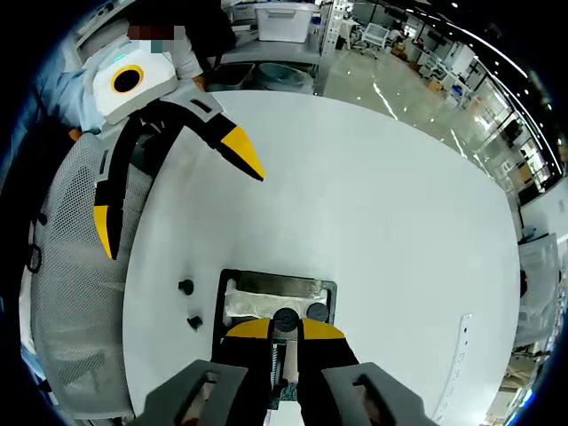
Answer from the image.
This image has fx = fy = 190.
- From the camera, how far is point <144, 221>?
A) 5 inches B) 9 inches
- B)
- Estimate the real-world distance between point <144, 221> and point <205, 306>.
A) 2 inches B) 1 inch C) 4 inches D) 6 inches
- D)
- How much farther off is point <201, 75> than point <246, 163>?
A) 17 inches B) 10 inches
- A)
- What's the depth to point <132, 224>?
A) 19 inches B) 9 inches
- B)
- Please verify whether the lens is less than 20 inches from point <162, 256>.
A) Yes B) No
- A)
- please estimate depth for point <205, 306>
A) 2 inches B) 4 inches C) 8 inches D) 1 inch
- C)
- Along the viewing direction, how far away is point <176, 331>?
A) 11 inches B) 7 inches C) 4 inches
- B)
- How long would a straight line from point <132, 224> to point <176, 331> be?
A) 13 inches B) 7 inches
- B)
